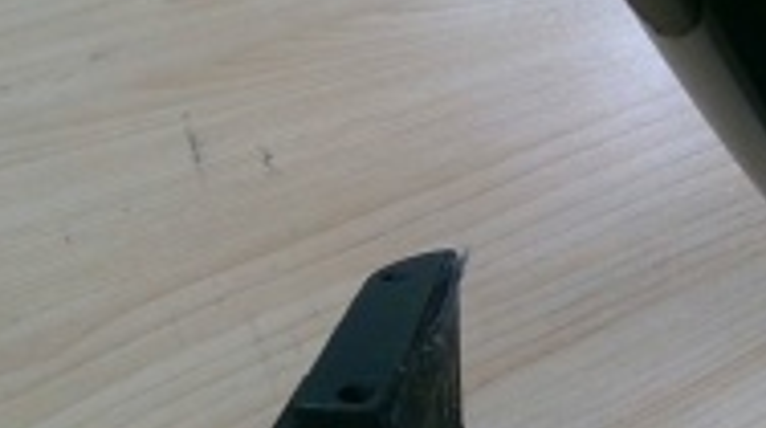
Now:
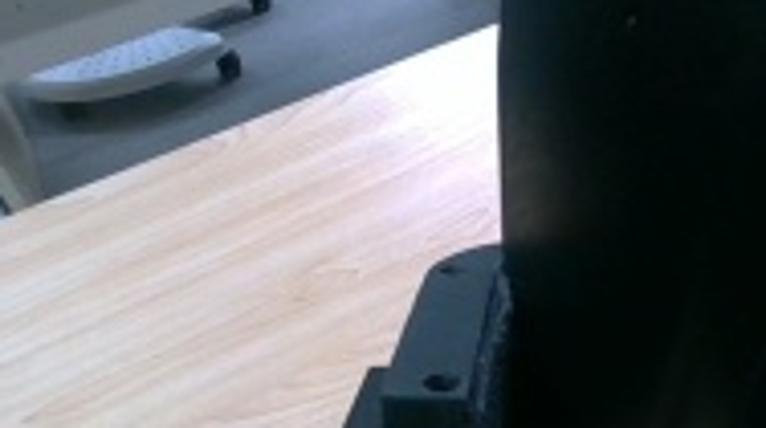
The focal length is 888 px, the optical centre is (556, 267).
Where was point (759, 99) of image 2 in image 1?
moved
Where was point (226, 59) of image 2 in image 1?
out of view
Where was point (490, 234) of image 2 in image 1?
out of view
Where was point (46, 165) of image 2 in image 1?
out of view
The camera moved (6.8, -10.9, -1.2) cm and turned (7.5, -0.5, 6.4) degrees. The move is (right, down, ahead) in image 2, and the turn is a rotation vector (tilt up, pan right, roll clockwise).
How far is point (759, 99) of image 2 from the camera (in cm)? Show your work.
Match in image 1: it moved, so can't triangulate
Depth ≈ 6.7 cm
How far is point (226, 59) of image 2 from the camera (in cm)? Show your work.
Match in image 1: out of view, so can't triangulate
Depth ≈ 190.8 cm
